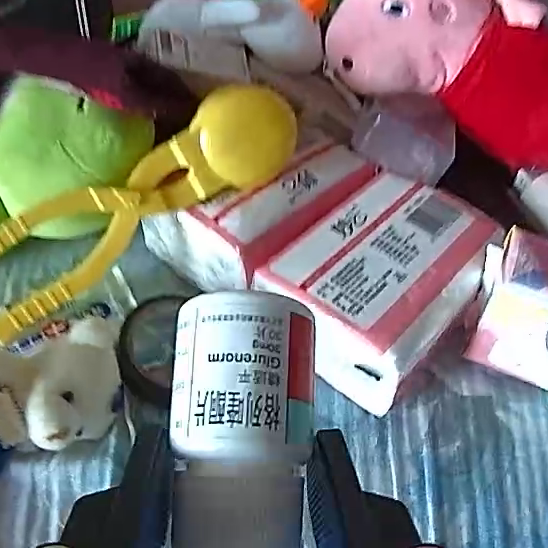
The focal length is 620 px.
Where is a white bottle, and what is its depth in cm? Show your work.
Position in the image: (244, 350)
Opposite edges: (169, 428), (313, 428)
Apparent size = 313 - 169 = 144 px
Actual size ~ 2.6 cm
Distance from the camera = focal length * actual size / apparent size = 620 * 2.6 / 144 = 11.2 cm
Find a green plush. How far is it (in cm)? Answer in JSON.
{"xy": [55, 142], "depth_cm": 28.1}
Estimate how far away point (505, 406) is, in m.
0.284
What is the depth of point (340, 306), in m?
0.262
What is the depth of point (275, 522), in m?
0.101
